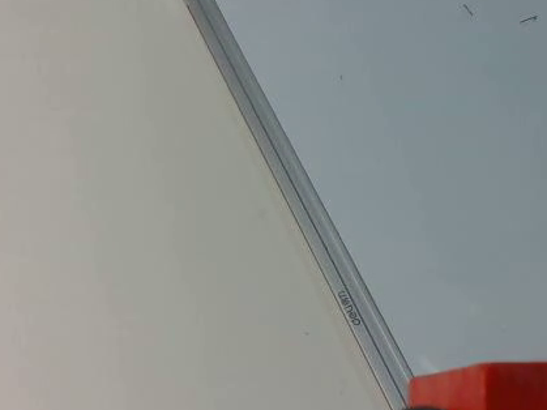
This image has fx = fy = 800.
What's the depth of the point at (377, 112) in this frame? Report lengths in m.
0.490 m
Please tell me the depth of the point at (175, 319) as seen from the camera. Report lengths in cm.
43.1 cm
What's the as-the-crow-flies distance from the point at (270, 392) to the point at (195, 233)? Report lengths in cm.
10.5 cm
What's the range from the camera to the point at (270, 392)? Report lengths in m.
0.405 m
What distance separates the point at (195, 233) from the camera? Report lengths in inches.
18.1 in
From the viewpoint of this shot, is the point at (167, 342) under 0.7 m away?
yes
